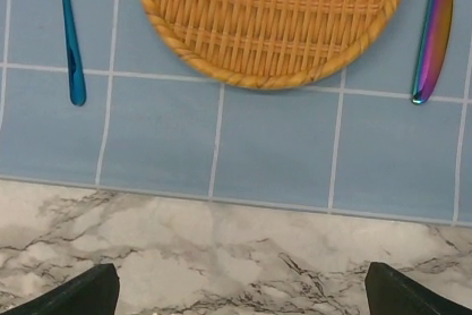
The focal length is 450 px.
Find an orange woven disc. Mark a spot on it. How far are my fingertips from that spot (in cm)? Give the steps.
Where the fingertips would meet: at (239, 274), depth: about 14.9 cm
Orange woven disc: at (258, 14), depth: about 29.4 cm
Forward = object depth - fingertip depth = 29.4 - 14.9 = 14.5 cm
Right of the fingertips: about 0.7 cm
Down from the fingertips: about -15.3 cm
Straight-line distance = sqrt(forward^2 + right^2 + down^2) = sqrt(14.5^2 + 0.7^2 + (-15.3)^2) = 21.1 cm
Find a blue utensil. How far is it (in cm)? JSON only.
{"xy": [77, 85], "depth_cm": 31.9}
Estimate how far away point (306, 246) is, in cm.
31.3
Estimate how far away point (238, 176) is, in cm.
31.0
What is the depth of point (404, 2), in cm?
29.5
